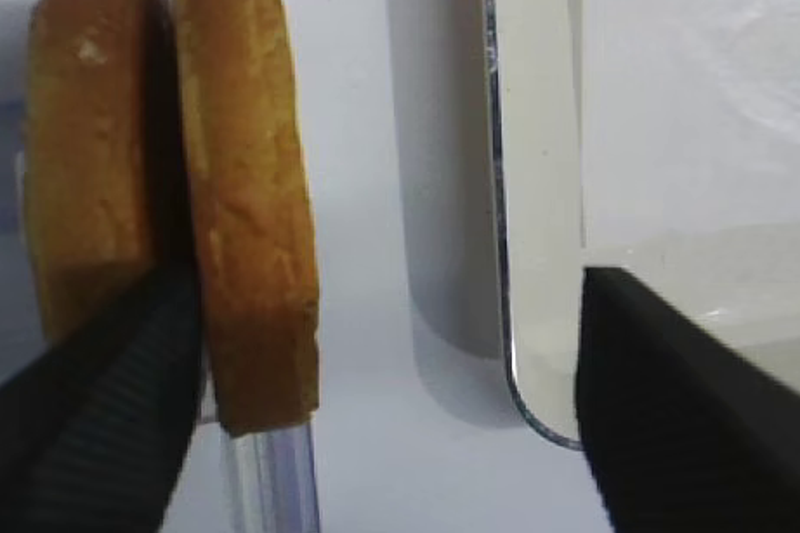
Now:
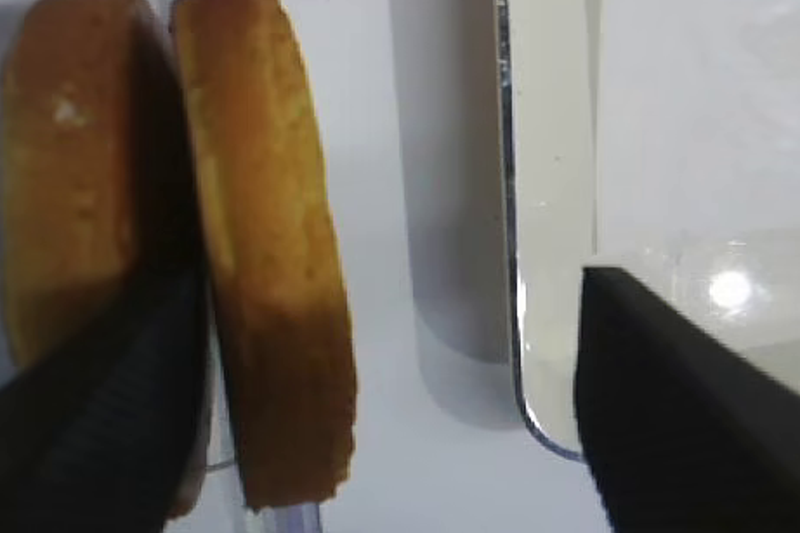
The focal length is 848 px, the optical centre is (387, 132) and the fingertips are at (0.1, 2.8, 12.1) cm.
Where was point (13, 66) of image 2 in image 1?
[43, 13]
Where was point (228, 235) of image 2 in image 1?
[204, 142]
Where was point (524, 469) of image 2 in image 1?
[521, 467]
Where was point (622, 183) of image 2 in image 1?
[608, 178]
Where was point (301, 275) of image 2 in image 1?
[269, 180]
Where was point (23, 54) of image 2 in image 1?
[52, 4]
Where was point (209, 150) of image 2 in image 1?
[192, 71]
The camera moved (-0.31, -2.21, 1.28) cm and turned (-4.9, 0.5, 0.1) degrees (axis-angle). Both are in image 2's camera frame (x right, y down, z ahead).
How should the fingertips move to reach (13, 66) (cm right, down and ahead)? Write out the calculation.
Same point in image 1: (43, 13)
Lens distortion: small
With the camera's turn undone = (43, 13) rotated by (4.9, -0.5, -0.1) degrees = (29, -62)
Disparity in y = -62 − 66 = -128 px
Pixels from centre = -62 − 132 = -194 px
Depth = (focal length × move down − pixels from centre × move ahead) / disparity = (848 × (-2.21) − (-194) × 1.28) / (-128) = (-1874.08 − (-248.32)) / (-128) = -1625.76 / (-128) = 12.7 cm
Right of the camera = (x − centre x) × depth / focal length = (13 − 387) × 12.7 / 848 = -5.6 cm
Down from the camera = (y − centre y) × depth / focal length = (66 − 132) × 12.7 / 848 = -1.0 cm
Offset = (right, down, depth) − fingertips = (-5.6, -1.0, 12.7) − (0.1, 2.8, 12.1) = (-5.7, -3.8, 0.6) cm
Is that point where the fingertips would close? no
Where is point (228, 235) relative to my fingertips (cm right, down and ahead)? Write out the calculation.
Same point in image 1: (204, 142)
Lens distortion: small
With the camera's turn undone = (204, 142) rotated by (4.9, -0.5, -0.1) degrees = (196, 70)
Disparity in y = 70 − 235 = -165 px
Pixels from centre = 70 − 132 = -62 px
Depth = (focal length × move down − pixels from centre × move ahead) / disparity = (848 × (-2.21) − (-62) × 1.28) / (-165) = (-1874.08 − (-79.36)) / (-165) = -1794.72 / (-165) = 10.9 cm
Right of the camera = (x − centre x) × depth / focal length = (228 − 387) × 10.9 / 848 = -2.0 cm
Down from the camera = (y − centre y) × depth / focal length = (235 − 132) × 10.9 / 848 = 1.3 cm
Offset = (right, down, depth) − fingertips = (-2.0, 1.3, 10.9) − (0.1, 2.8, 12.1) = (-2.1, -1.5, -1.2) cm
Is that point where the fingertips would close? no
